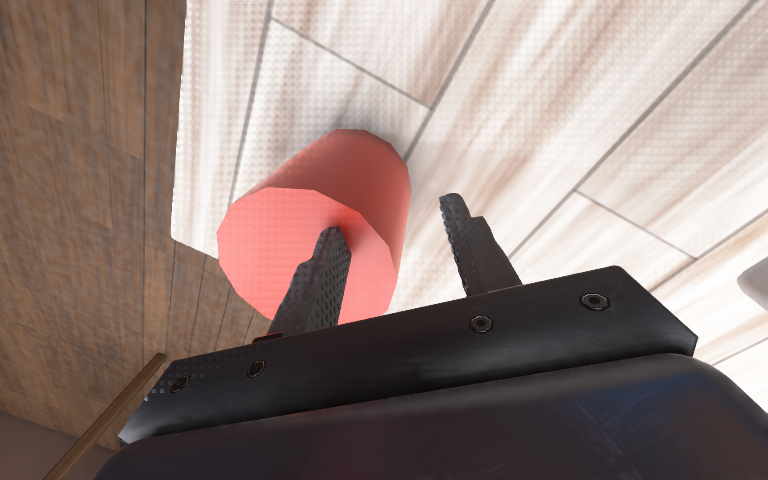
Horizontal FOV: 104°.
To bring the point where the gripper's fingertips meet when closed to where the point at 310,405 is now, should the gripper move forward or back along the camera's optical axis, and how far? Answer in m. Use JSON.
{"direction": "back", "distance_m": 0.099}

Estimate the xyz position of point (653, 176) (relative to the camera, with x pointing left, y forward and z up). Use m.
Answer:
(-0.219, 0.244, 0.052)

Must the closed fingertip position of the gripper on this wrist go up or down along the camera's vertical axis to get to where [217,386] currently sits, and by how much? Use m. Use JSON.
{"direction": "down", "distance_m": 0.039}

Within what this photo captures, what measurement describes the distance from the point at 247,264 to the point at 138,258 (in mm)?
1660

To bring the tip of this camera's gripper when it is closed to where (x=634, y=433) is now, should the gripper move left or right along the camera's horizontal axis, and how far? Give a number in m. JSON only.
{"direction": "right", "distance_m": 0.027}

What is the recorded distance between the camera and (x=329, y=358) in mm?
64

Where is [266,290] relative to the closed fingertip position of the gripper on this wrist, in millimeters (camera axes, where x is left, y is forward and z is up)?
(79, 36, -39)

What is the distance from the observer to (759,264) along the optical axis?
0.142m

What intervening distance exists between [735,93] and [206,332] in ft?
6.614

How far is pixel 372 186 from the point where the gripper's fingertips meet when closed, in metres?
0.038

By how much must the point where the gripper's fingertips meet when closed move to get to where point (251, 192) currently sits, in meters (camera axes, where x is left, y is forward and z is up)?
(0.075, 0.005, 0.019)

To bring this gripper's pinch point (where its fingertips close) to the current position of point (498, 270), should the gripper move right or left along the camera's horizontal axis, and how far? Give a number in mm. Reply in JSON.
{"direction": "right", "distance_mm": 29}

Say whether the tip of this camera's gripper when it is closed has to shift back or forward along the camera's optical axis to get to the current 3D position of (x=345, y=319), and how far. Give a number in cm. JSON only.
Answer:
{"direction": "forward", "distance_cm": 4.0}

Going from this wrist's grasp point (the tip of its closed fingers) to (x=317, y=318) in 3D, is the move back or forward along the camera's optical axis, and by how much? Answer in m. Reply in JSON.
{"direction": "back", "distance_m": 0.050}

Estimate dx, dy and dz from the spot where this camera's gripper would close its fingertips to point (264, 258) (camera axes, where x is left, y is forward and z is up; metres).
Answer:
(0.075, 0.021, -0.017)

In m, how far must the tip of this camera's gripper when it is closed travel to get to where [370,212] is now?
0.016

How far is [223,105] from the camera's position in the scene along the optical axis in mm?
262

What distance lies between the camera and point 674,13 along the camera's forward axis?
0.626 ft

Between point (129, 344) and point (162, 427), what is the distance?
7.997 ft

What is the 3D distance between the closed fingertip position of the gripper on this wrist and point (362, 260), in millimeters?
27
